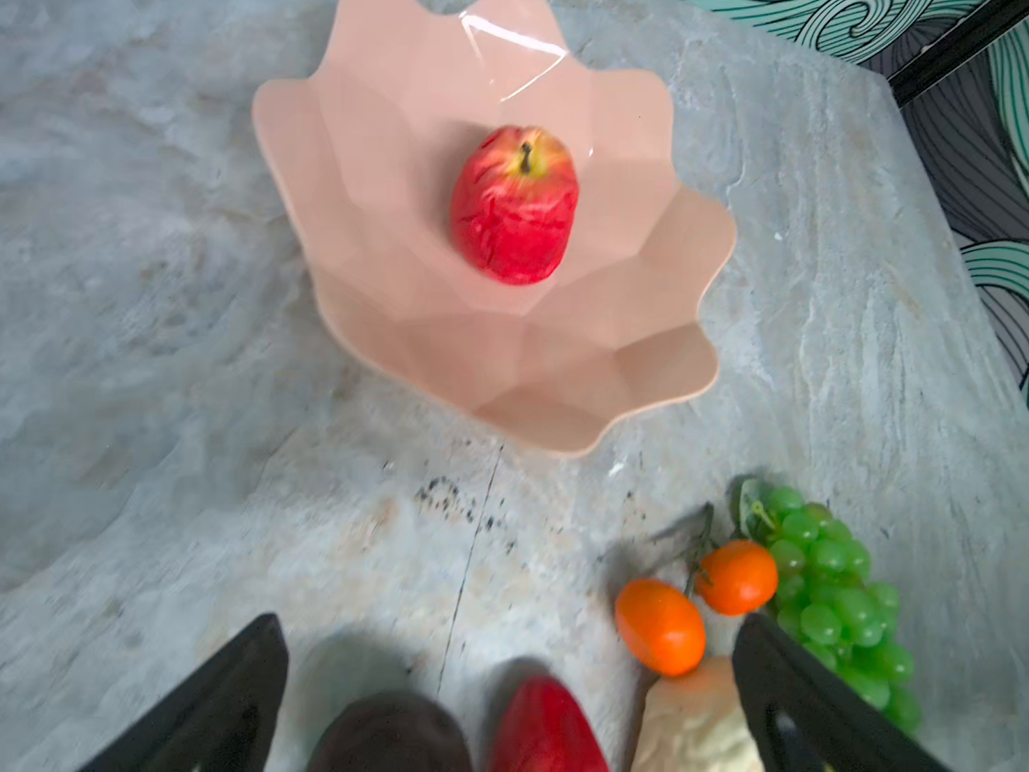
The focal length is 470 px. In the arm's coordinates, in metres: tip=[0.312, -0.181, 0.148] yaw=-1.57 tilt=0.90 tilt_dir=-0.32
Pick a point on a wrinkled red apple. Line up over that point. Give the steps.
Wrinkled red apple: at (516, 188)
Going straight down, the gripper lands at: (391, 595)
Offset right in the image ≈ 0.033 m
Offset up in the image ≈ 0.169 m
Image right, in the arm's axes = (cos(yaw), sin(yaw)) = (cos(-1.57), sin(-1.57)) = (0.001, -1.000)
Image up, in the arm's axes = (-sin(yaw), cos(yaw)) = (1.000, 0.001)
Move = offset right × image right + offset up × image up = 0.033 × (0.001, -1.000) + 0.169 × (1.000, 0.001) = (0.169, -0.033) m
Target = tip + move = (0.312, -0.181) + (0.169, -0.033) = (0.481, -0.214) m
Length of the move = √(0.169² + (-0.033)²) = 0.172 m
Lined up to begin with (within 0.02 m)? 0.172 ≥ 0.02, so no
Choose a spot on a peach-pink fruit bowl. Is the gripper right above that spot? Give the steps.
Peach-pink fruit bowl: at (572, 351)
Going straight down, the gripper lands at: (391, 595)
Offset right in the image ≈ 0.088 m
Offset up in the image ≈ 0.117 m
Image right, in the arm's axes = (cos(yaw), sin(yaw)) = (cos(-1.57), sin(-1.57)) = (0.001, -1.000)
Image up, in the arm's axes = (-sin(yaw), cos(yaw)) = (1.000, 0.001)
Move = offset right × image right + offset up × image up = 0.088 × (0.001, -1.000) + 0.117 × (1.000, 0.001) = (0.117, -0.088) m
Target = tip + move = (0.312, -0.181) + (0.117, -0.088) = (0.429, -0.269) m
Length of the move = √(0.117² + (-0.088)²) = 0.146 m
Lined up (within 0.02 m)? 0.146 ≥ 0.02, so no
